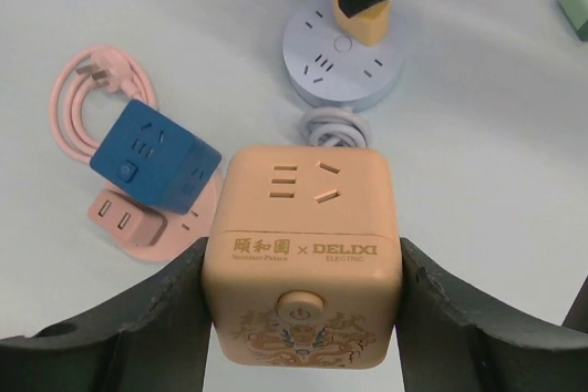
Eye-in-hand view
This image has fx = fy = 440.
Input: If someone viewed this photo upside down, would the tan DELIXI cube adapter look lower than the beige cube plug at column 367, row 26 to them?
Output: No
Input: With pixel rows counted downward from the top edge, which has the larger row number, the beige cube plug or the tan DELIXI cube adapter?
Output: The tan DELIXI cube adapter
